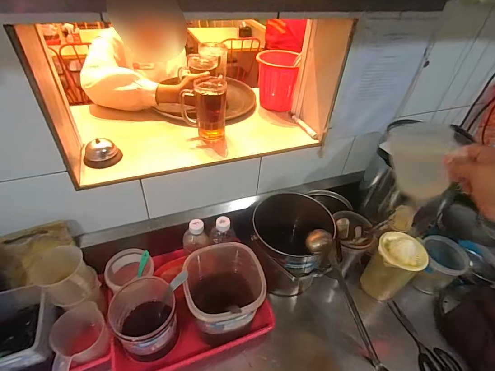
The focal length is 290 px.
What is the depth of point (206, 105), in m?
0.693
